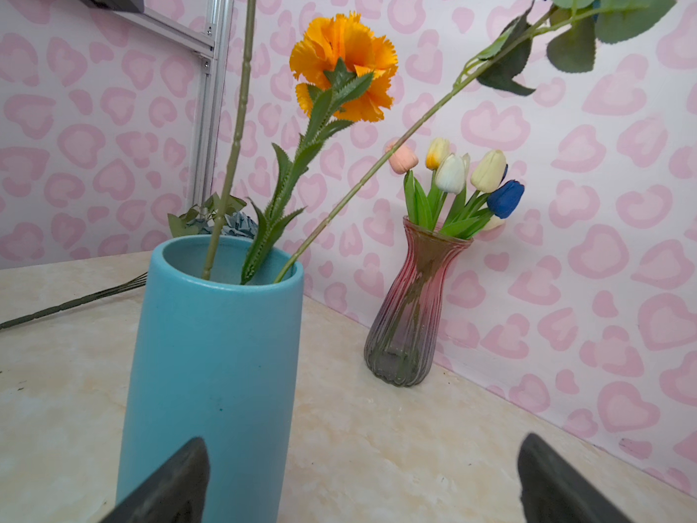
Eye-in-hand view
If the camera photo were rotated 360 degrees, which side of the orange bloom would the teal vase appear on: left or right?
Left.
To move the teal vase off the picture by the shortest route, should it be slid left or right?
Left.
